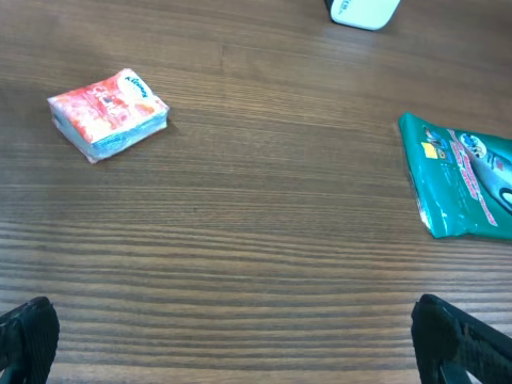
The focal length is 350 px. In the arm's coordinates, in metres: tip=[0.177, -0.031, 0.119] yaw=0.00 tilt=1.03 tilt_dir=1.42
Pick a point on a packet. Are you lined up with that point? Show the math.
Packet: at (495, 182)
Where the gripper would land if it went straight down: (179, 363)
Error right in the picture ≈ 0.305 m
Error up in the picture ≈ 0.173 m
Picture right, in the arm's axes = (cos(yaw), sin(yaw)) = (cos(0.00), sin(0.00)) = (1.000, 0.000)
Picture up, in the arm's axes = (-sin(yaw), cos(yaw)) = (0.000, 1.000)
Move = error right × picture right + error up × picture up = 0.305 × (1.000, 0.000) + 0.173 × (0.000, 1.000) = (0.305, 0.173) m
Target = tip + move = (0.177, -0.031) + (0.305, 0.173) = (0.482, 0.142) m
Distance to move = √(0.305² + 0.173²) = 0.351 m
Lined up (within 0.02 m)? 0.351 ≥ 0.02, so no
